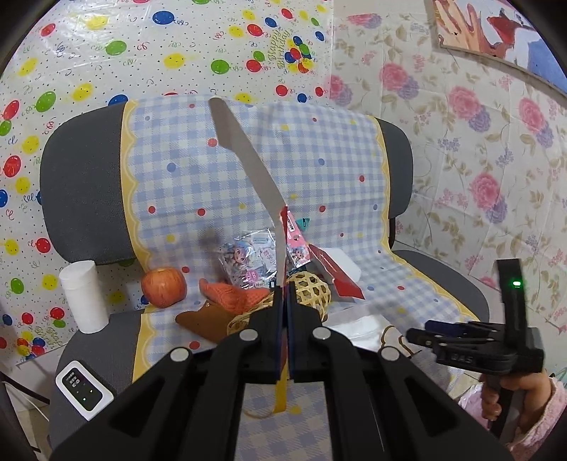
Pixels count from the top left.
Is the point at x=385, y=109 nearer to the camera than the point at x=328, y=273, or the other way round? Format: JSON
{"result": "point at x=328, y=273"}
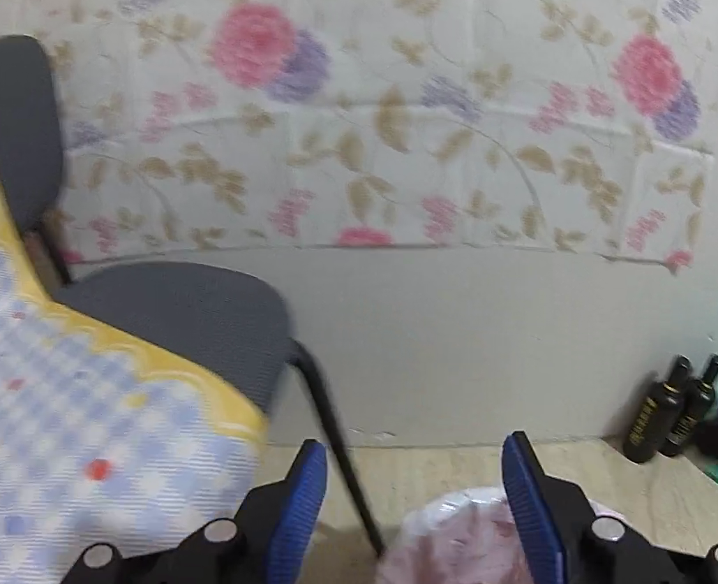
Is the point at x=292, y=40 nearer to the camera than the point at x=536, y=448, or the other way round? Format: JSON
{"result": "point at x=292, y=40"}
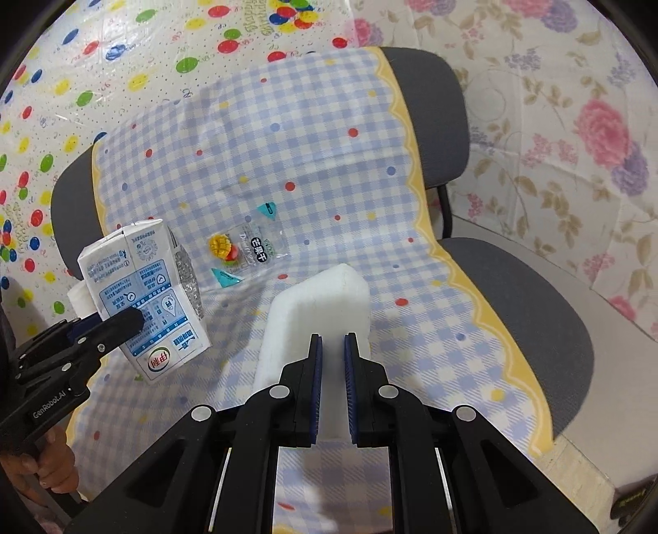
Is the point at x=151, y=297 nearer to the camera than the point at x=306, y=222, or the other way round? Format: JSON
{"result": "point at x=151, y=297"}
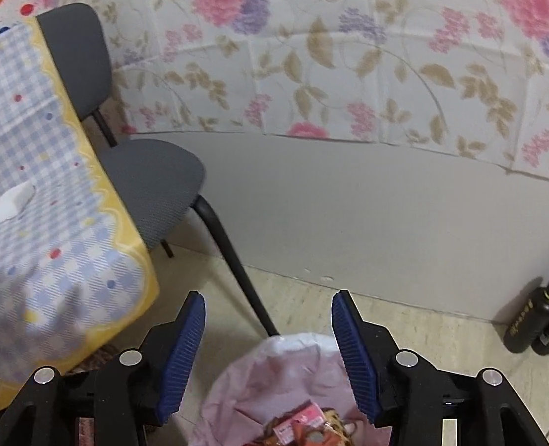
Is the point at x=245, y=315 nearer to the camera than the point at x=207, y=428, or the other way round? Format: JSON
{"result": "point at x=207, y=428"}
